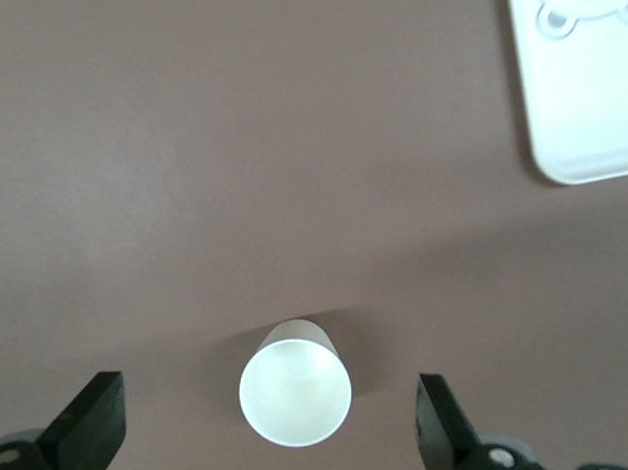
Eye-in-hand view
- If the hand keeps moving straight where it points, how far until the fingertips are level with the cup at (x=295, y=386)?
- The axial distance from the jaws to the cup at (x=295, y=386) is 24.4 centimeters.
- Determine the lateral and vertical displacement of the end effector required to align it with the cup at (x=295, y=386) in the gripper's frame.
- The in-plane displacement from the gripper axis to the cup at (x=295, y=386) amounts to 0.5 centimeters to the right and 10.5 centimeters down.
